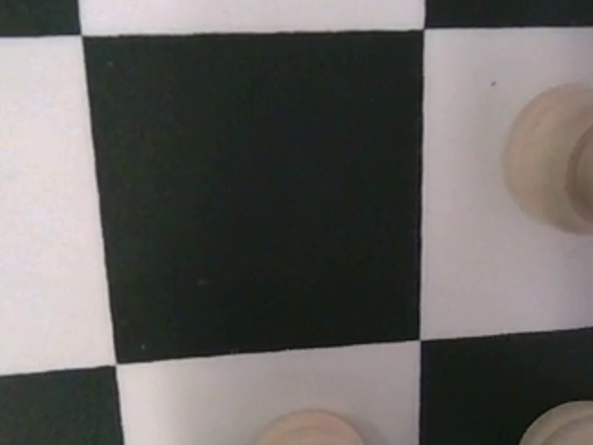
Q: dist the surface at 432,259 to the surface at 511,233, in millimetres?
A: 10 mm.
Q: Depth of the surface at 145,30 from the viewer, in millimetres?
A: 84 mm.
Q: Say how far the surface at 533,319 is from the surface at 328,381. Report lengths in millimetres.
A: 27 mm.
